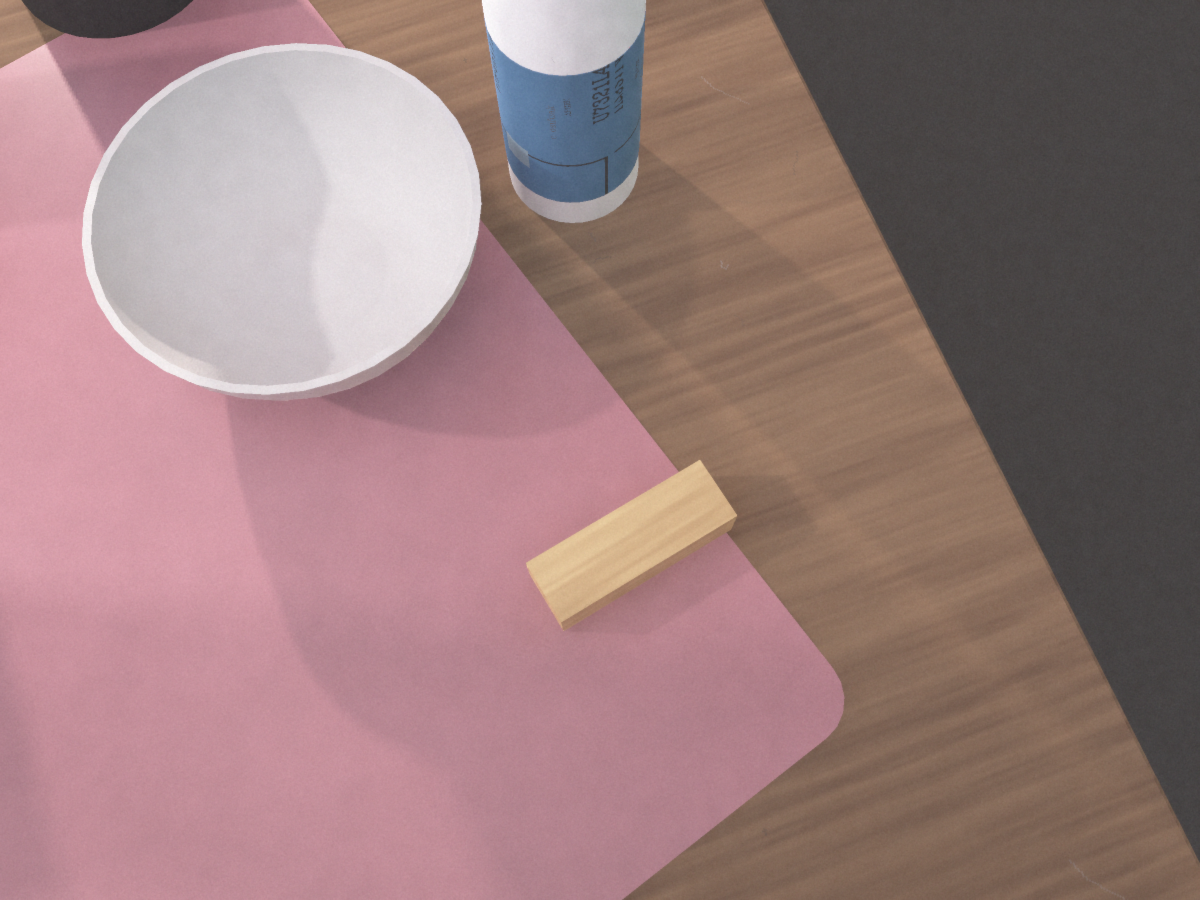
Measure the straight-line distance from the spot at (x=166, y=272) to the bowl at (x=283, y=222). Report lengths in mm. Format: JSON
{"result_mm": 49}
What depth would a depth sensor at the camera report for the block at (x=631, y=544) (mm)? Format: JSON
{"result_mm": 353}
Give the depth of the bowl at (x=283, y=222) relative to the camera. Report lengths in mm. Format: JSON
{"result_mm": 410}
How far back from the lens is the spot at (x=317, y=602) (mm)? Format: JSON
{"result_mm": 368}
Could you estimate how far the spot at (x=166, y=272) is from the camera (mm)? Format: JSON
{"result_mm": 386}
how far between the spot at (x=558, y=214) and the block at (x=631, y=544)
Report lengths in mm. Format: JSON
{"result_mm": 138}
